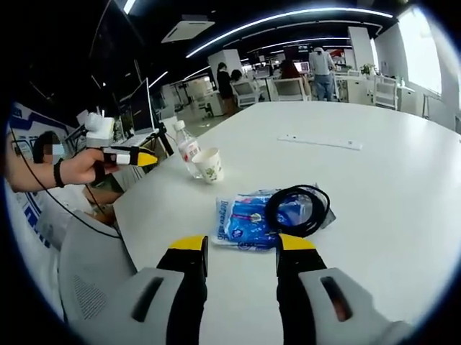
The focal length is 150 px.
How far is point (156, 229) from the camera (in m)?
0.308
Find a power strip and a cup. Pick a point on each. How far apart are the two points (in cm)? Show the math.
Power strip: pixel (346, 144), depth ≈ 37.9 cm
Cup: pixel (207, 161), depth ≈ 35.7 cm
Gap in the image plane ≈ 41.4 cm
Depth gap = 37.9 - 35.7 = 2.2 cm
Distance = sqrt(gap in the image plane^2 + depth gap^2) = sqrt(41.4^2 + 2.2^2) = 41.5 cm
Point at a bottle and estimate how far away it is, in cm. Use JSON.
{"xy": [186, 141], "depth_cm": 39.2}
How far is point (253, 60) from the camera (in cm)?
297.2
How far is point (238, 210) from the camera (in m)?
0.264
